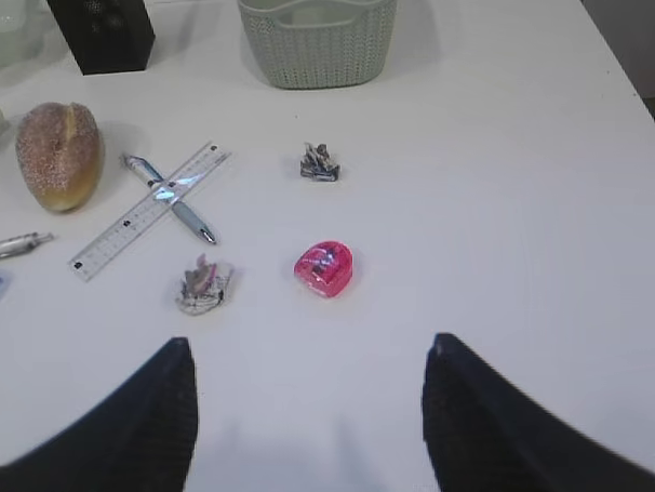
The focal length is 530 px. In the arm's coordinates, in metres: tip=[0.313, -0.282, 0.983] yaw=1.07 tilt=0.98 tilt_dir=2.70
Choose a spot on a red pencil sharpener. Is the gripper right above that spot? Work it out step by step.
Red pencil sharpener: at (324, 267)
Going straight down, the gripper lands at: (333, 481)
Offset right in the image ~ -0.001 m
Offset up in the image ~ 0.140 m
Image right, in the arm's axes = (cos(yaw), sin(yaw)) = (cos(1.07), sin(1.07)) = (0.480, 0.877)
Image up, in the arm's axes = (-sin(yaw), cos(yaw)) = (-0.877, 0.480)
Move = offset right * image right + offset up * image up = -0.001 * (0.480, 0.877) + 0.140 * (-0.877, 0.480) = (-0.123, 0.066) m
Target = tip + move = (0.313, -0.282) + (-0.123, 0.066) = (0.190, -0.216) m
Distance to move = sqrt((-0.123)**2 + 0.066**2) = 0.140 m
Lined up (within 0.02 m)? 0.140 >= 0.02, so no
